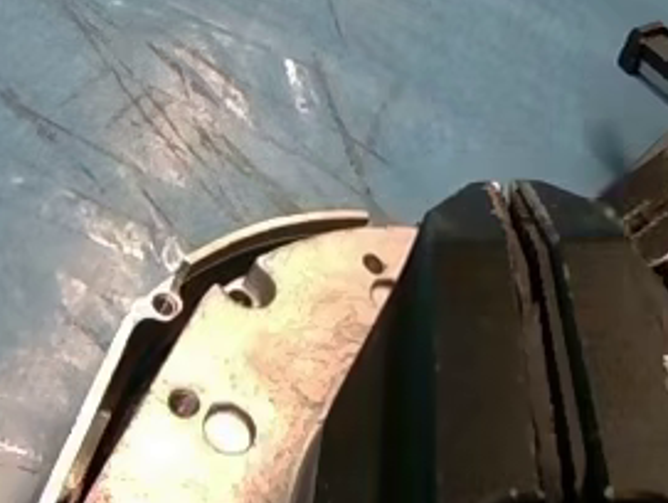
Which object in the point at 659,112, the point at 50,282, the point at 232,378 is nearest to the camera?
the point at 232,378

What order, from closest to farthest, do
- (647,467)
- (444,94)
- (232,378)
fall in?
(647,467) < (232,378) < (444,94)

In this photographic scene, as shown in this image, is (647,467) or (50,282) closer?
(647,467)

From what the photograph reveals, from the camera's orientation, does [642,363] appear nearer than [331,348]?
Yes

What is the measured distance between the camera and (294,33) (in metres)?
0.203

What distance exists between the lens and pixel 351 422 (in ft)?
0.240

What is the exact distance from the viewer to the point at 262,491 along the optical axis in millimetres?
113

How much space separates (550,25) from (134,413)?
183mm

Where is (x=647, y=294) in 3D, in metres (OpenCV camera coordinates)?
(0.024, 0.003, 0.075)

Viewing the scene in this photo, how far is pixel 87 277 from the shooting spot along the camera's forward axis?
14.5 centimetres

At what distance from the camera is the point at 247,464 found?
4.47 inches

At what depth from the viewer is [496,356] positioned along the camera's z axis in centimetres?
7.0

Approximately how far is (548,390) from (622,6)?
0.244 m

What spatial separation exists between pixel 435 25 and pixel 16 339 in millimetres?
134

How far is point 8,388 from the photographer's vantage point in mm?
130

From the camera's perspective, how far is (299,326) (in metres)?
0.129

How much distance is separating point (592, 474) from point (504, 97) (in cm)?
17.1

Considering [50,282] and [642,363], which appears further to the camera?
[50,282]

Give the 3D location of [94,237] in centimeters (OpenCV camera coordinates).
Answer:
(-3.5, -0.2, 14.9)

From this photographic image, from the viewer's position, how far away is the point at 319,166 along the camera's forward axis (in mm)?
180

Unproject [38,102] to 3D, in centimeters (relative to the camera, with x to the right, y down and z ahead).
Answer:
(-4.7, -2.4, 15.9)

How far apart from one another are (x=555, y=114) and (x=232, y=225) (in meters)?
0.101

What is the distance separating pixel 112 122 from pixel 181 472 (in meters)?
0.073
